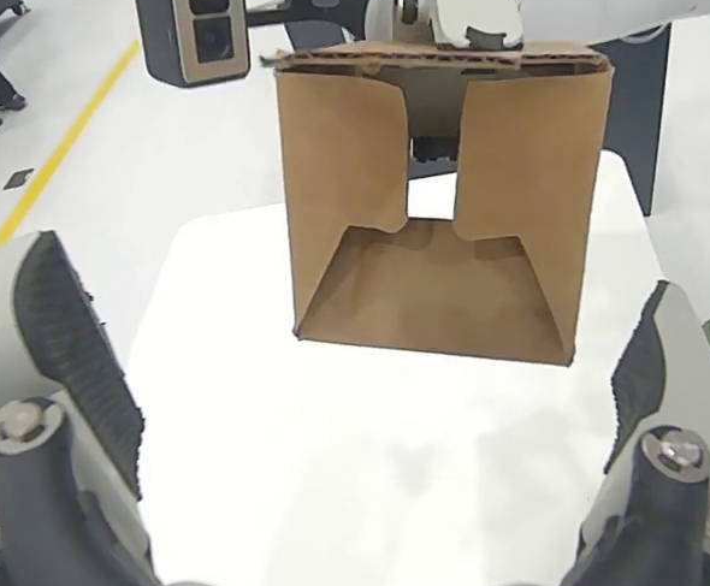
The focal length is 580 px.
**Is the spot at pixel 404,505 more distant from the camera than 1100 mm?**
Nope.

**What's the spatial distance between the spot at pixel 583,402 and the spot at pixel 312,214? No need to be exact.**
42 cm.

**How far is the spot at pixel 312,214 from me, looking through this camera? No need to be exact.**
15 cm.

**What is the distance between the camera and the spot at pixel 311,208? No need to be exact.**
15 cm.

